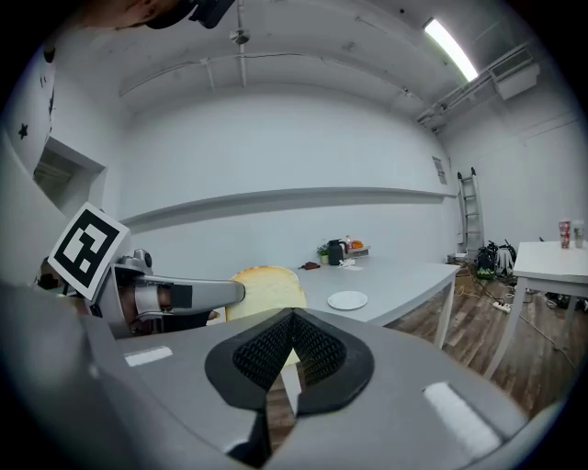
Input: 600 mm: is the point at (296, 203) farther than that from the camera? Write 1 for yes and 0 for no.
Output: 1
Input: Point to the bread slice. Don't guess: give N/A if it isn't shown.
Output: (266, 291)
Input: How far back from the lens is the plate (mm)? Roughly is fine. Leave out the unit. Don't guess: give N/A if it isn't shown.
Output: 491
